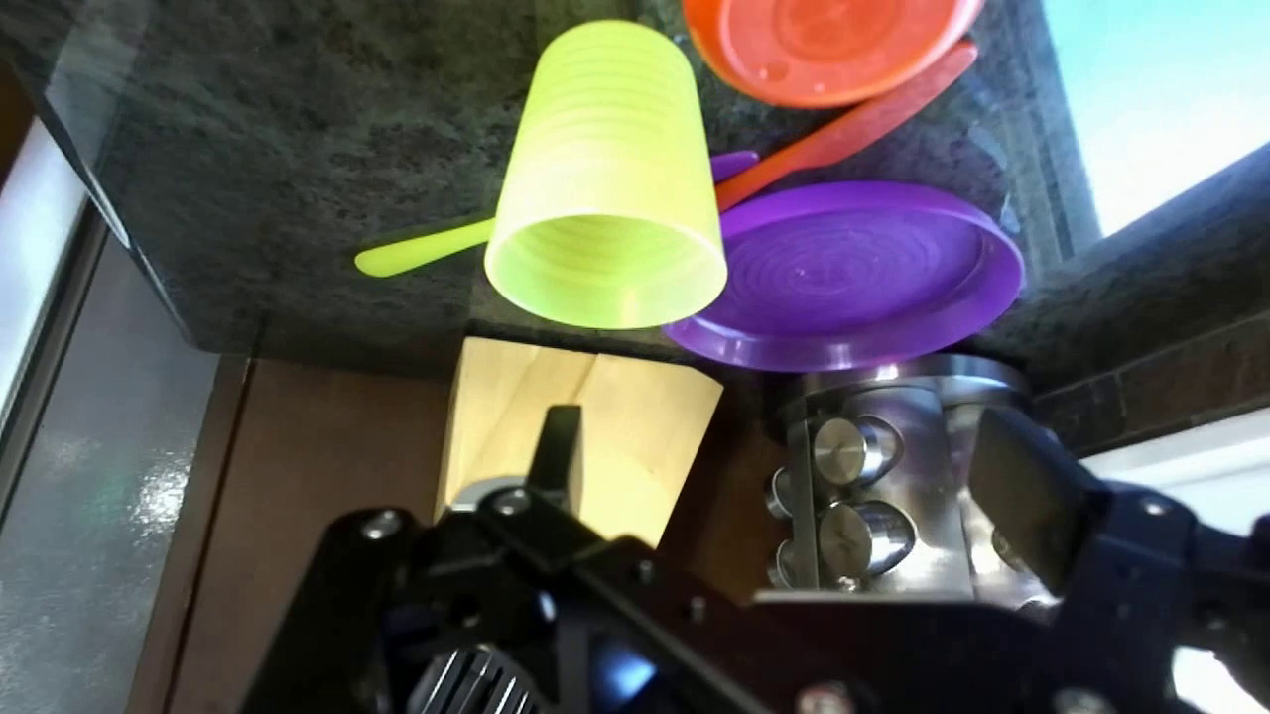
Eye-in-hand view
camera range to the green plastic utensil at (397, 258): 0.385 m.
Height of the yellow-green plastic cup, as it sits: 0.086 m.
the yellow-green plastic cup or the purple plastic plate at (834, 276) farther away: The purple plastic plate.
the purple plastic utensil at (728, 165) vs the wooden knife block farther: The wooden knife block.
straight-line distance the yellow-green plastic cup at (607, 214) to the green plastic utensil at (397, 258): 0.221 m.
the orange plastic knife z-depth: 0.282 m.
